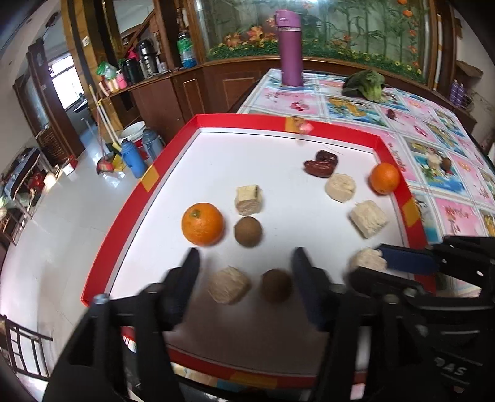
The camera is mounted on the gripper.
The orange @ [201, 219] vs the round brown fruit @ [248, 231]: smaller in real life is the round brown fruit.
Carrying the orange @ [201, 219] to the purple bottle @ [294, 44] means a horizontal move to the right in the frame.
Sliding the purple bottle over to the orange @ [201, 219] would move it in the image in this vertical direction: down.
